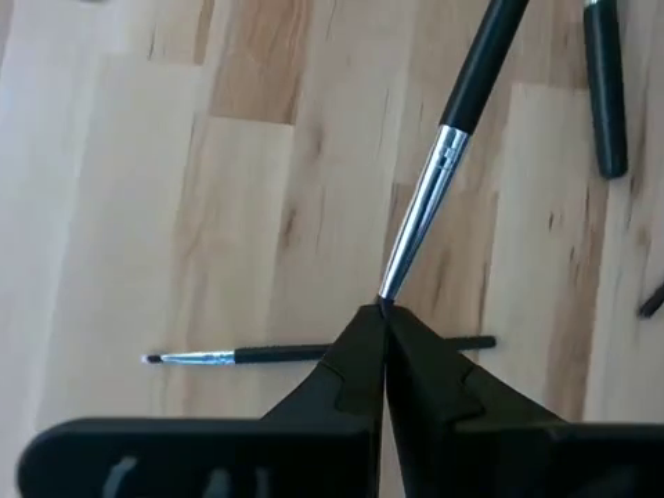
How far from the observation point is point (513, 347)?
7.02 inches

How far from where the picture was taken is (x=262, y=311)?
0.616 ft

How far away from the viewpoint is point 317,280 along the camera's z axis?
0.612 feet

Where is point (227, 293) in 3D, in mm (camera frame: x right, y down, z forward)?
(-43, 19, 189)

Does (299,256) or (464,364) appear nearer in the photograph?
(464,364)

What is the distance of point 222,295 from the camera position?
18.9 cm

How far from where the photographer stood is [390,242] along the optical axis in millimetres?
185

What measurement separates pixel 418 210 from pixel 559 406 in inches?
5.04

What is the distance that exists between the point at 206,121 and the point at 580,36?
16.3cm

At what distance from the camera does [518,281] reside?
0.590 feet

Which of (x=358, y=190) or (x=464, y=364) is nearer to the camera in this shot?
(x=464, y=364)

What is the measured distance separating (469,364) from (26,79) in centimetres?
22.5

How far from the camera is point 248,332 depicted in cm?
18.7

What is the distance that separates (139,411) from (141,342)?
2.9 cm

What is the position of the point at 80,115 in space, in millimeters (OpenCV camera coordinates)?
(-110, -59, 200)

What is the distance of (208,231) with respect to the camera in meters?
0.192

